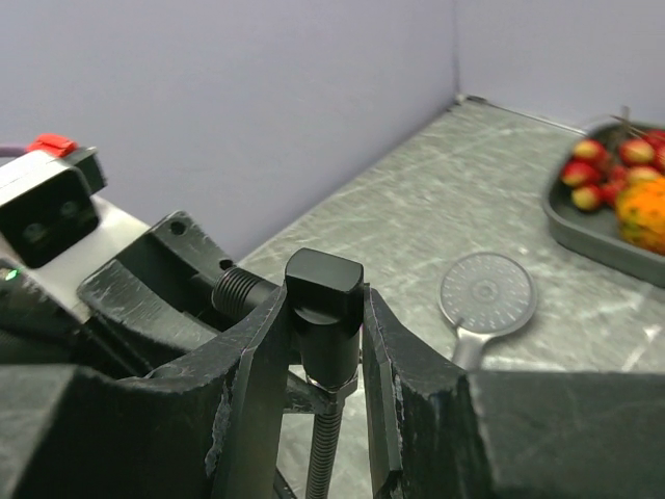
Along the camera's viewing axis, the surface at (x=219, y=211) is 0.67 meters out.
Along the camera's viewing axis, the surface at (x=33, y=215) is 0.18 meters out.
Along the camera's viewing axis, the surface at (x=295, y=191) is 0.74 meters out.
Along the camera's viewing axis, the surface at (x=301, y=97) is 0.66 meters out.
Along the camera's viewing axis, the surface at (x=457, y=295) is 0.53 meters out.
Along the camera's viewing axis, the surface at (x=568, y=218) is 0.59 meters out.
